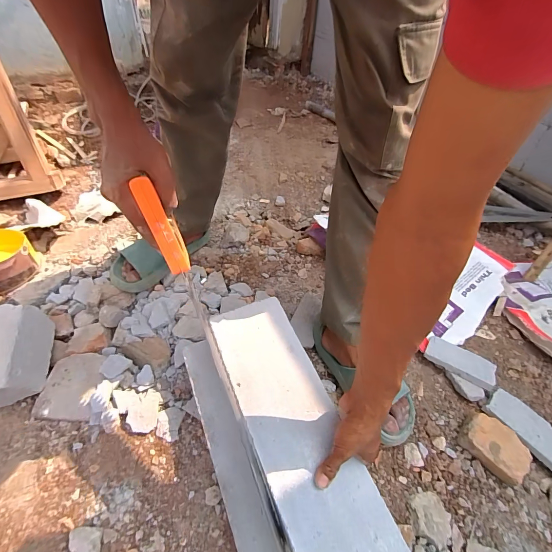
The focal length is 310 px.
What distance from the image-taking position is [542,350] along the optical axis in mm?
732

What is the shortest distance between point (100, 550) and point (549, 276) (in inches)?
49.51

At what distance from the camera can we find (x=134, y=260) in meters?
0.782

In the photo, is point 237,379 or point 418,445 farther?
point 418,445

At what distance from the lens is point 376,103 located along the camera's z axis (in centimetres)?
42.3

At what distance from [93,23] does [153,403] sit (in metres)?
0.579

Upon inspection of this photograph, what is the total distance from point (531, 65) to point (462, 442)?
0.662 metres

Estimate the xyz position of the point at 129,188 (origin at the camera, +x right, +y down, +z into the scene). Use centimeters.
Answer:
(-15.7, -9.4, 34.2)

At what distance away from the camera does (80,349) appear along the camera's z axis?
2.209 ft

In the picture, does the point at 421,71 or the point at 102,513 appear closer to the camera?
the point at 421,71

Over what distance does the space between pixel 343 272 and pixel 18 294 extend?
0.782m

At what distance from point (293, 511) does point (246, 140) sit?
1.389 m

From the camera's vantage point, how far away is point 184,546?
494 millimetres

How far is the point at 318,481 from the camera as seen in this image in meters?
0.420

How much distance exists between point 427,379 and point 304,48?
2.084 metres

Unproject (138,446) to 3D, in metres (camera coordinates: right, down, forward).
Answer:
(-0.248, 0.307, 0.576)

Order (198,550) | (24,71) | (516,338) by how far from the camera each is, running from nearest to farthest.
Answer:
1. (198,550)
2. (516,338)
3. (24,71)

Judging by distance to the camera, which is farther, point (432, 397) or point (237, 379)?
point (432, 397)

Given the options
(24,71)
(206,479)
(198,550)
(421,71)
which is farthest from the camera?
(24,71)

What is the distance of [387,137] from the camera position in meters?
0.435

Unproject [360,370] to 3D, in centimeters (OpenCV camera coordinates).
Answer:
(10.7, 11.9, 39.0)

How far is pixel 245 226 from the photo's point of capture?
3.343 ft

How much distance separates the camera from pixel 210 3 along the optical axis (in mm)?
464
